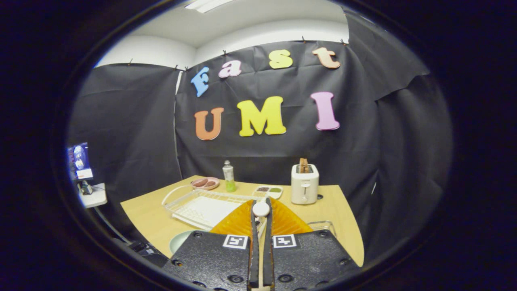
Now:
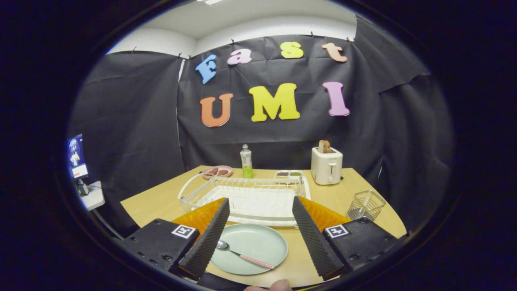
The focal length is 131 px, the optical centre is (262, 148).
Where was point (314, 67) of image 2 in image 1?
[303, 76]
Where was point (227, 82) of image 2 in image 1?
[218, 96]
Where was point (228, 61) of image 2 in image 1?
[219, 74]
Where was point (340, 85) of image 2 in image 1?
[330, 95]
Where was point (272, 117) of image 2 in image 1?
[259, 132]
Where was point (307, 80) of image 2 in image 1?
[295, 91]
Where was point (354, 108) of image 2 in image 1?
[345, 119]
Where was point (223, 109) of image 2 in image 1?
[214, 123]
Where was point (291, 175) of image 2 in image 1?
[270, 191]
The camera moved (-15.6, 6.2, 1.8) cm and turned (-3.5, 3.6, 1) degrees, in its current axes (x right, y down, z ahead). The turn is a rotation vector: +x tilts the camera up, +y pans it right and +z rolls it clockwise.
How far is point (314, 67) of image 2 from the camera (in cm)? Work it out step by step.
Same point in image 1: (303, 76)
Lens distortion: too large to triangulate
Estimated depth ≈ 74.6 cm
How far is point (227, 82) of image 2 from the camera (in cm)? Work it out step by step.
Same point in image 1: (218, 96)
Lens distortion: too large to triangulate
Estimated depth ≈ 89.3 cm
